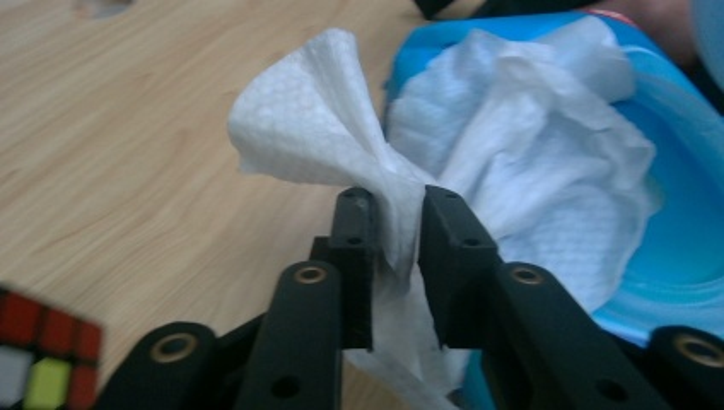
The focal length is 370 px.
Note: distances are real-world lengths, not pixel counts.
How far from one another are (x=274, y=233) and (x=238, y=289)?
3.3 cm

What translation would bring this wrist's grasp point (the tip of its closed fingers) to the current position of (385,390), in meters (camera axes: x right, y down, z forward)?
(0.000, 0.070, 0.040)

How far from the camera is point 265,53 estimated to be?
26.6 cm

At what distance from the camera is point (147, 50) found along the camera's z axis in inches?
10.59

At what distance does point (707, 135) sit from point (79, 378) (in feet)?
0.811

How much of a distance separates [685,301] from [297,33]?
0.274 meters

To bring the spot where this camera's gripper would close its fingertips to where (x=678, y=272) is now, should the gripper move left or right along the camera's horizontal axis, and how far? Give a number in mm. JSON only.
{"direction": "right", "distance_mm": 87}

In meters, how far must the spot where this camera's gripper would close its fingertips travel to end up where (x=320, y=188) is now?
0.099

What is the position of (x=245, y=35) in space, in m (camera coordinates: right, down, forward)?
(-0.087, -0.128, 0.278)

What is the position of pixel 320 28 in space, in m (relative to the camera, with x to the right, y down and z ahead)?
(-0.031, -0.135, 0.283)

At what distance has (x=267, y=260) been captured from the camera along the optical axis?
7.19 inches

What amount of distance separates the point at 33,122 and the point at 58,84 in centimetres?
3.5

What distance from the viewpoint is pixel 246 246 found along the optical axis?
18.6cm

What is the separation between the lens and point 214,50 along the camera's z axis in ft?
0.880

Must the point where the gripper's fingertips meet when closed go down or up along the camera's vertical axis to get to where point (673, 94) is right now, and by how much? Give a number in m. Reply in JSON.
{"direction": "up", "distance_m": 0.048}

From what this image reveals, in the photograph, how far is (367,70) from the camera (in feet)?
0.844

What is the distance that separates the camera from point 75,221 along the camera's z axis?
0.194 metres

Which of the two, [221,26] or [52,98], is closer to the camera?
[52,98]

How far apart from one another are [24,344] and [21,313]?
10 mm

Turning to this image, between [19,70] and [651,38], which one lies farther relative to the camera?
[19,70]

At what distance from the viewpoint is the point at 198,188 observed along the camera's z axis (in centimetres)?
20.5

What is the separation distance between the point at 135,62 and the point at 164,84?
0.118 feet

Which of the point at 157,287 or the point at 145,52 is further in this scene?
the point at 145,52

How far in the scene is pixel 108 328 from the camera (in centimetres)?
16.5

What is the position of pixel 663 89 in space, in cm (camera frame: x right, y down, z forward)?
(11.5, -4.3, 13.9)

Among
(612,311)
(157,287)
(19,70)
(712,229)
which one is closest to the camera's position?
(612,311)

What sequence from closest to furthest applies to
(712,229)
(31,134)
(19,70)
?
1. (712,229)
2. (31,134)
3. (19,70)
